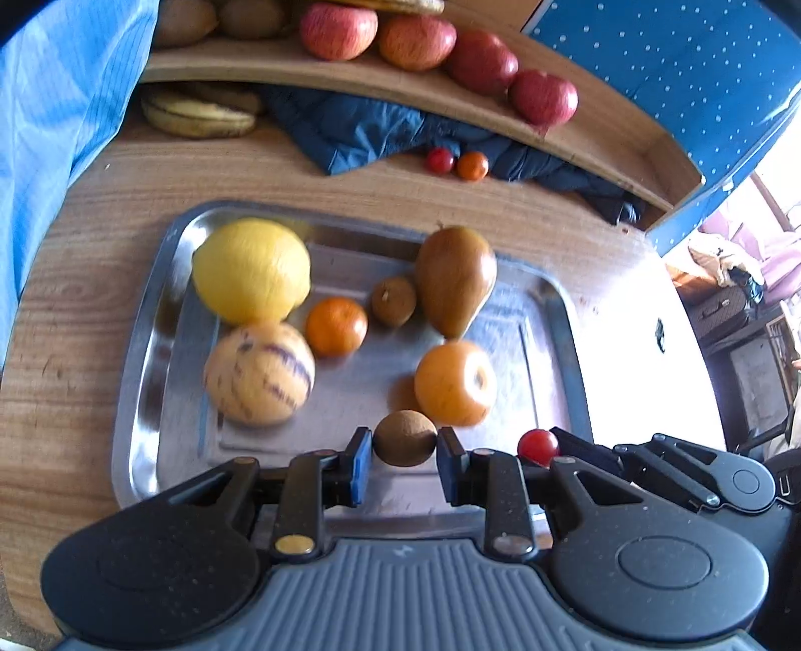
> If you stood behind the camera looking the way it points, which hand would be on the side of the lemon: left or right?
left
> For a viewer looking at a mirror reflection of this photo, which item sits on the left-hand side, the lemon or the small red tomato at column 538, row 446?
the small red tomato
> Suppose you trimmed away the right half of the picture. Would most of the small red tomato at column 538, row 446 remain?
no
